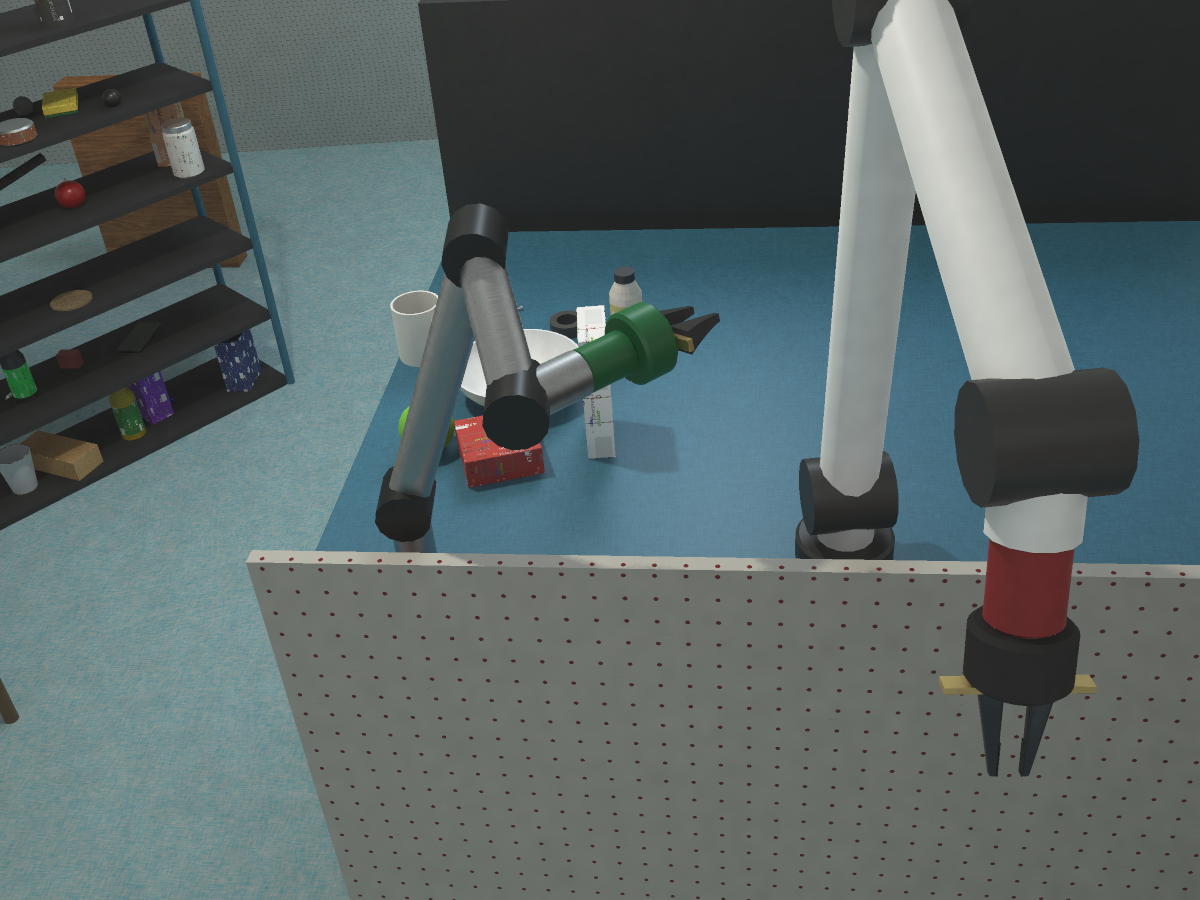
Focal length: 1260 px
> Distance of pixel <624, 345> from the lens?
1.17 meters
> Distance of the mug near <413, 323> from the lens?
1.81 meters
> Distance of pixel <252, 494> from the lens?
3.06 meters
